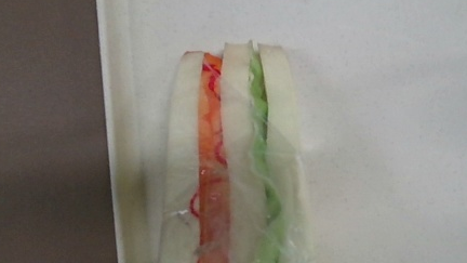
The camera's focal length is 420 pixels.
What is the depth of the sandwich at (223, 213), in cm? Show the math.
Actual size: about 5.2 cm
Opposite edges: (162, 213), (307, 213)
Size in the image = 307 - 162 = 145 px
Distance from the camera = focal length * actual size / size in the image = 420 * 5.2 / 145 = 15.1 cm
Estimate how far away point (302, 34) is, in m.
0.200
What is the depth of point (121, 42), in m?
0.192
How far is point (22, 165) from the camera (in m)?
0.197
